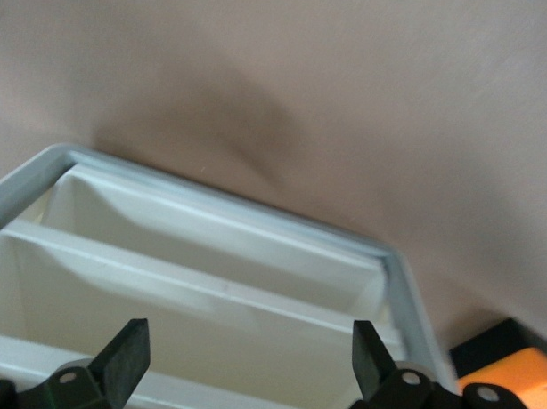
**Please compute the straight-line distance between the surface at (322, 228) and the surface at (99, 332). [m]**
Around 0.181 m, point to point.

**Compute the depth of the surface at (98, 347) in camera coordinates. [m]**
Depth: 0.251 m.

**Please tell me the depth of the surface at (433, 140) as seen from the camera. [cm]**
23.4 cm, roughly.

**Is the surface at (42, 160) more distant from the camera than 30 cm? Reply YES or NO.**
NO

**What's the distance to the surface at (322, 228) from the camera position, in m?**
Roughly 0.276 m from the viewpoint.

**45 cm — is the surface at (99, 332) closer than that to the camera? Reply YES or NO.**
YES

